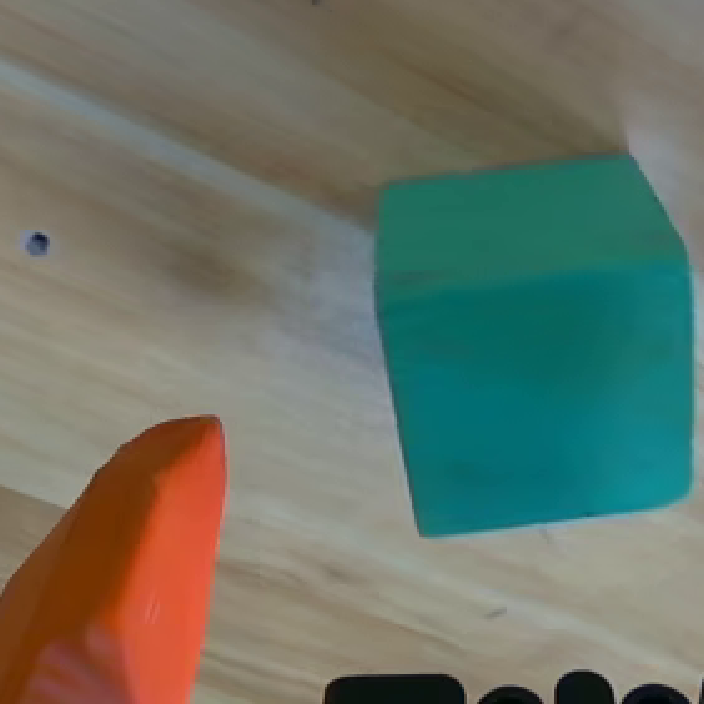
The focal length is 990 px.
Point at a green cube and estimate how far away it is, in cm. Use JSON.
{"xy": [535, 285], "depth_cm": 12.3}
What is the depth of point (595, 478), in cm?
13.8
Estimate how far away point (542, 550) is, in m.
0.200
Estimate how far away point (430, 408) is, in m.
0.131
